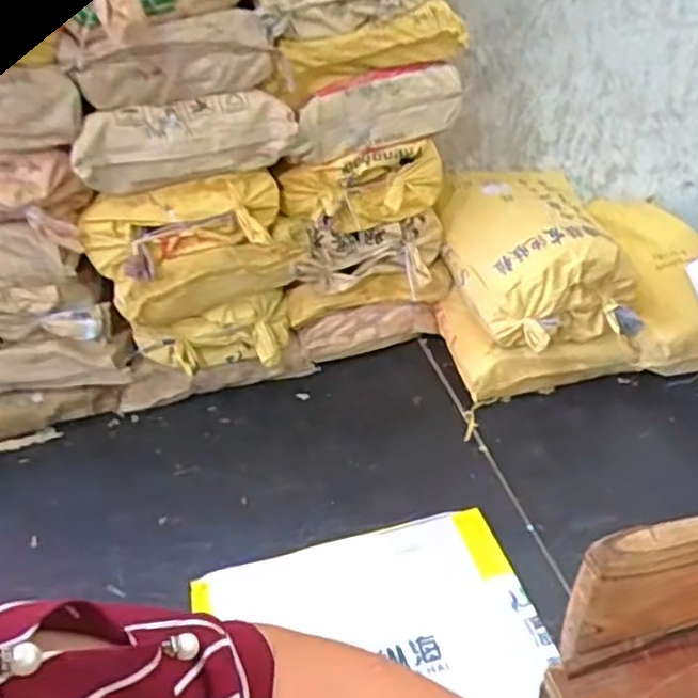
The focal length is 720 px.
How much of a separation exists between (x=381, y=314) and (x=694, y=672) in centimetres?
163.7

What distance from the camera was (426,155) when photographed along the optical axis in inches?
69.10

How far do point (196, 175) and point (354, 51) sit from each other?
473mm

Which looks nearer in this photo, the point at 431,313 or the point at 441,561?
the point at 441,561

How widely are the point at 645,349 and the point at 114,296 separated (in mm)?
1323

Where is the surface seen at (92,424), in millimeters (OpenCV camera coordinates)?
(-671, 197, 1876)

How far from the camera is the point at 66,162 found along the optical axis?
1601mm

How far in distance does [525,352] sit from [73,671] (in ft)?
5.292

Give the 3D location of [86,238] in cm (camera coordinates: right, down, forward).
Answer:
(-59.9, -25.2, 163.9)

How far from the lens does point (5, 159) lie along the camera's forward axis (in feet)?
5.261

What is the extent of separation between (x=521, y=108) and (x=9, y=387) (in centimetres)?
156.8

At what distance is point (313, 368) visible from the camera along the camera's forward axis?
79.09 inches

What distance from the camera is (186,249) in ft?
5.618

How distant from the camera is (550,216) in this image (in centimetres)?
187.8

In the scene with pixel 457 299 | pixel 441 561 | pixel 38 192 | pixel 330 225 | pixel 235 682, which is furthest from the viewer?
pixel 457 299

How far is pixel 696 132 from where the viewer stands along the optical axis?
2.189m

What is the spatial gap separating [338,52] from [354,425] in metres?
0.896

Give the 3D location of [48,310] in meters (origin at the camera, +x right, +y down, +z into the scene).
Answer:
(-0.710, -0.092, 1.694)

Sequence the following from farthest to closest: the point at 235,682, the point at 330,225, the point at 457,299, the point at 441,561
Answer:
1. the point at 457,299
2. the point at 330,225
3. the point at 441,561
4. the point at 235,682

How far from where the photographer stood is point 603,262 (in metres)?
1.648

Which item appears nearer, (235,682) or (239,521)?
(235,682)

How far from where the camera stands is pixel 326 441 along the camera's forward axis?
1.742m

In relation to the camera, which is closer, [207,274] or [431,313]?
[207,274]
